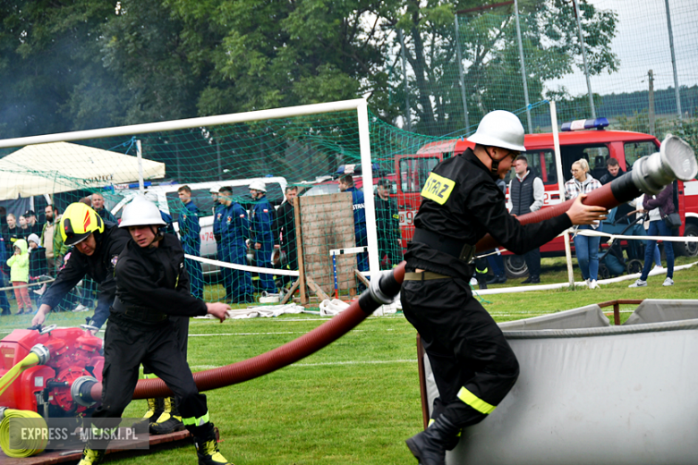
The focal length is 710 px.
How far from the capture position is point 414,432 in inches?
194

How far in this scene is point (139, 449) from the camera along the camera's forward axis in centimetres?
491

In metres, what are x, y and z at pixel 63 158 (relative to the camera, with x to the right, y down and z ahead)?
(-5.91, -1.53, 14.78)

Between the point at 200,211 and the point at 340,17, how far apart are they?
12.5m

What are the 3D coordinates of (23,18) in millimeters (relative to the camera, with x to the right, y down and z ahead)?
(-13521, -8909, 29609)

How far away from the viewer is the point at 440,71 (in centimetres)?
1883

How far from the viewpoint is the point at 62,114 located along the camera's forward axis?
29.8m

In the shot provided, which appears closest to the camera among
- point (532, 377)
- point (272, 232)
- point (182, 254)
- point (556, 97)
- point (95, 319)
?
point (532, 377)

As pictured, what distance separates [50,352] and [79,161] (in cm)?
1064

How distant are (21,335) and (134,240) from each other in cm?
141

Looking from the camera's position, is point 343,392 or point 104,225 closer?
point 104,225

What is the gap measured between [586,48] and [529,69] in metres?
1.56

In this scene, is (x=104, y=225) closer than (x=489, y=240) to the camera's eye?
No

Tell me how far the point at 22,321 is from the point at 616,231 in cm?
1051

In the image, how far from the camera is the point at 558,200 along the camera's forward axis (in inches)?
506

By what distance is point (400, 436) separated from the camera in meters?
4.83

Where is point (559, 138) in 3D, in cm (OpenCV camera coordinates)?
(397, -178, 1343)

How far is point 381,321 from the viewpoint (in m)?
9.58

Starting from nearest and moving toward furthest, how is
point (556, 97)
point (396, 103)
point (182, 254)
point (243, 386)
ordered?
point (182, 254) → point (243, 386) → point (556, 97) → point (396, 103)

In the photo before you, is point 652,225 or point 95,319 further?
point 652,225

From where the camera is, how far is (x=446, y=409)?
3473 mm

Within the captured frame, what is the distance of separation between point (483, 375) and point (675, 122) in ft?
40.3

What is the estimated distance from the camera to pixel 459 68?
18297mm
